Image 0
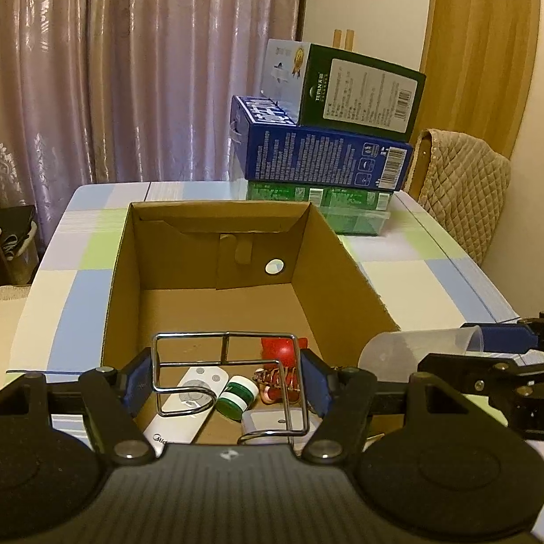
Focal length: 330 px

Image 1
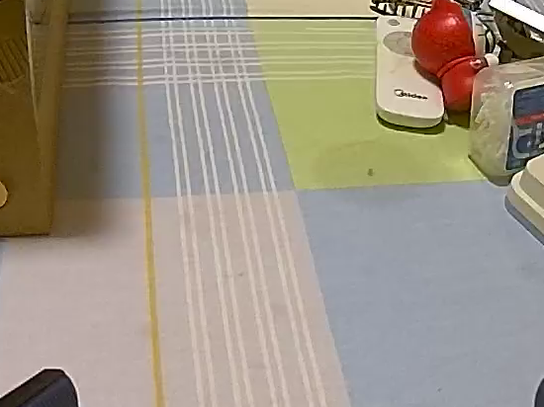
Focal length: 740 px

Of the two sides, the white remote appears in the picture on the right.
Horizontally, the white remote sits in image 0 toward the left.
